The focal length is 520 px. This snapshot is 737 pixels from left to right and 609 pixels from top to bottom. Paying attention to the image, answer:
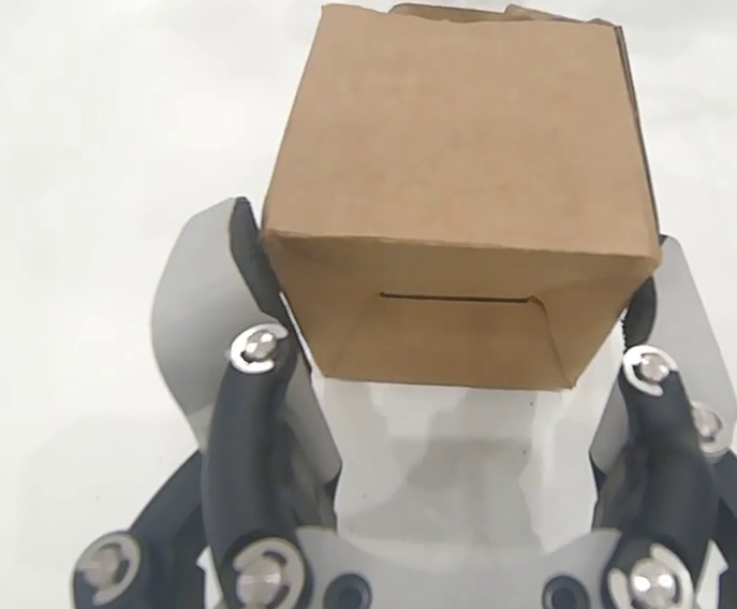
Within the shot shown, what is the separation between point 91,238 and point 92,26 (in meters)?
0.133

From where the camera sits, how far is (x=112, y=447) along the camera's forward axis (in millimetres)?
171

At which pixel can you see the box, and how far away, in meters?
[462,136], 0.104 meters

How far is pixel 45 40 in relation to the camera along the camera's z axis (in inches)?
10.28

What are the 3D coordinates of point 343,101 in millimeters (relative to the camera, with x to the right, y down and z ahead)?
(-6, -45, 112)

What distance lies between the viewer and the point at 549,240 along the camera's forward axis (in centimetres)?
9.1

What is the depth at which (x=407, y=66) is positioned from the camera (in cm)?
11.7

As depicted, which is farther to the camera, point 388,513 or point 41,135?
point 41,135

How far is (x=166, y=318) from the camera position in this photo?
3.68 inches

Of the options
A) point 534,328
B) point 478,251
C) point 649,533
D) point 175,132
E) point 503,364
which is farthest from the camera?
point 175,132

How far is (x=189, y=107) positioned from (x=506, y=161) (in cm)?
18.0

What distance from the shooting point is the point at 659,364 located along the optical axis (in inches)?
3.19

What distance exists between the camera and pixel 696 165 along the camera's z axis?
196 millimetres

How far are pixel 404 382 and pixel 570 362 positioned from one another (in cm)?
5.3

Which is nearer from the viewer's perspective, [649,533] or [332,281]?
[649,533]

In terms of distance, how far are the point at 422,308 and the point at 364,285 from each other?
16 millimetres

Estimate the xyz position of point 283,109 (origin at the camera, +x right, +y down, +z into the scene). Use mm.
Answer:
(-38, -86, 228)

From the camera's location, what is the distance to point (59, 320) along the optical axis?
0.193 meters
